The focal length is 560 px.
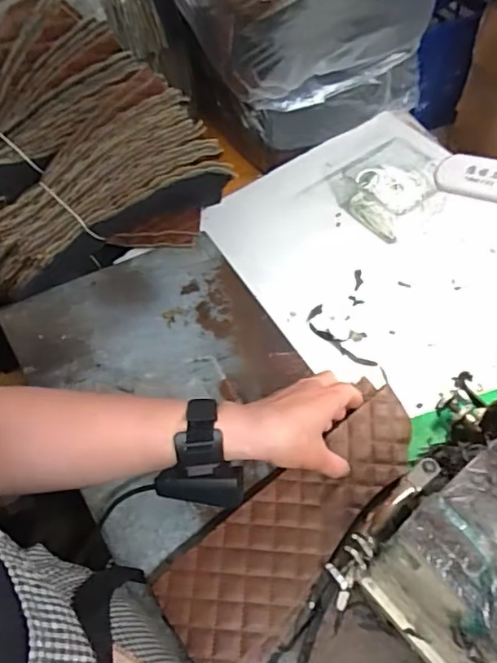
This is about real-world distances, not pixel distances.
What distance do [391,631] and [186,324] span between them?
0.355 m

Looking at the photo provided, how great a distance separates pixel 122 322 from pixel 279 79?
0.317m

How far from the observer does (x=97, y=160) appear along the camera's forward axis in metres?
0.614

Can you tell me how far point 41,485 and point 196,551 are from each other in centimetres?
13.8

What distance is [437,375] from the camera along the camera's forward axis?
1.856 feet

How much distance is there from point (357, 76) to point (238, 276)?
0.974 feet

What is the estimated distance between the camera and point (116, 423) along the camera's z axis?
0.407 metres

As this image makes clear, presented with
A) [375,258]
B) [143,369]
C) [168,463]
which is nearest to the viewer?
[168,463]

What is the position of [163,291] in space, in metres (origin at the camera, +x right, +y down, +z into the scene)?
(-0.095, -0.043, 0.633)

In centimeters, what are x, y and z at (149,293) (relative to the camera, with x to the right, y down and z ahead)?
(-11.0, -4.1, 63.5)

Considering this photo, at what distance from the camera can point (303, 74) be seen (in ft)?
2.107

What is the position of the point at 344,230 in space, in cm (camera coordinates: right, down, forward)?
(11.5, -11.9, 67.9)

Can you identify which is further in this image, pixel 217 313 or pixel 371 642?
pixel 217 313

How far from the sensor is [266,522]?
1.525 ft

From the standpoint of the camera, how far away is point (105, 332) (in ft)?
1.990

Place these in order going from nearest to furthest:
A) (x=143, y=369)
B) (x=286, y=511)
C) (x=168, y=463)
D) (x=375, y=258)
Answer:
(x=168, y=463) < (x=286, y=511) < (x=143, y=369) < (x=375, y=258)

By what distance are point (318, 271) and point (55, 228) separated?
0.941 ft

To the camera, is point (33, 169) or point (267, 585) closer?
point (267, 585)

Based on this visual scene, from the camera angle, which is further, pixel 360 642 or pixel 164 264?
pixel 164 264

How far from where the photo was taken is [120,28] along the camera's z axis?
27.04 inches

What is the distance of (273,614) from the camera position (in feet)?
1.395

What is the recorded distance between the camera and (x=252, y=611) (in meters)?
0.424

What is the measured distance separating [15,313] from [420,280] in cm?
45.1
